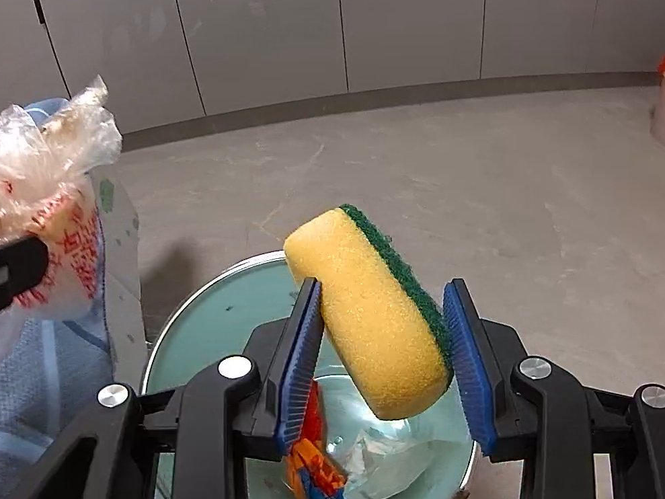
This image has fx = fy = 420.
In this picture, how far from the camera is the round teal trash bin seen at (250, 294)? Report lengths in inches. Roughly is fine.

12 inches.

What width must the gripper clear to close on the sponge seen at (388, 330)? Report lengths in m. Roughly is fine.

Around 0.03 meters across.

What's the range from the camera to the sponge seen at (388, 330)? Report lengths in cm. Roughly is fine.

Somewhere near 11 centimeters.

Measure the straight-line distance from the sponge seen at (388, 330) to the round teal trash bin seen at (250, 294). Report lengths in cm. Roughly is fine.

Roughly 22 centimeters in a straight line.

